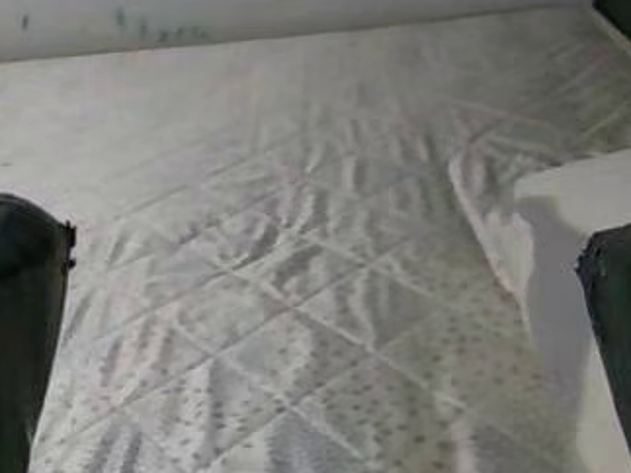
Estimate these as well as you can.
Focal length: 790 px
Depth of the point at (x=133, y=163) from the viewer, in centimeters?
105.8
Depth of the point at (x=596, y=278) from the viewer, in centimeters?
10.7
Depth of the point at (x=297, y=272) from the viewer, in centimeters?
81.8
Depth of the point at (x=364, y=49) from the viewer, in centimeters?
132.8
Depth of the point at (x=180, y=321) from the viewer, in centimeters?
76.3
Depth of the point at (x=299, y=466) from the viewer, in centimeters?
60.7
